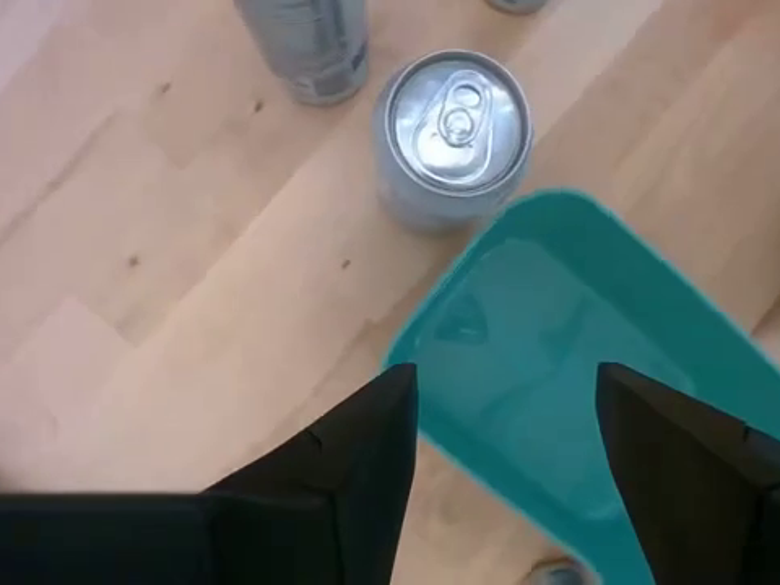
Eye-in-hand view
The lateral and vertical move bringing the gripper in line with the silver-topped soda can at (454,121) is 1.2 cm left and 5.0 cm up.
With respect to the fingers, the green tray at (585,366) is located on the right.
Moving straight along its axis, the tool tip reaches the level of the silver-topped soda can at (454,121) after 11.0 cm.
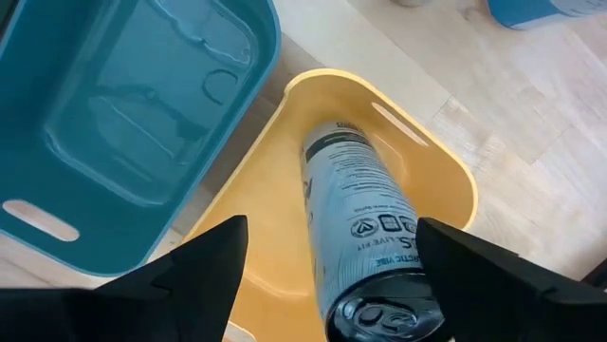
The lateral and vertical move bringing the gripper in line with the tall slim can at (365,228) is 1.3 cm right and 0.6 cm down.
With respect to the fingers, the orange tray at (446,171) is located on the right.
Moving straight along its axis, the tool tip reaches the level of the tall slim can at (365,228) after 0.8 cm.
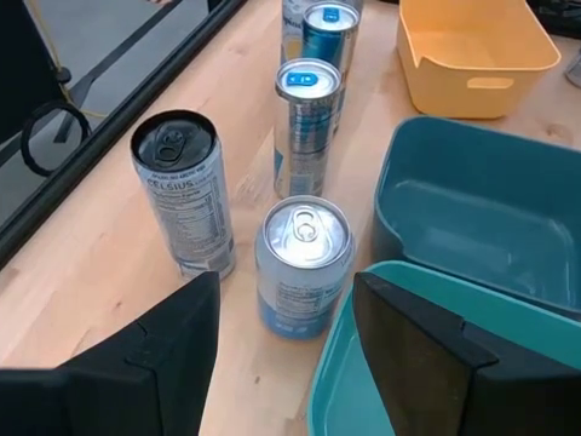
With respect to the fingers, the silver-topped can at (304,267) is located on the right.
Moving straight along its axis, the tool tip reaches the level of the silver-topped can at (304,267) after 11.6 cm.
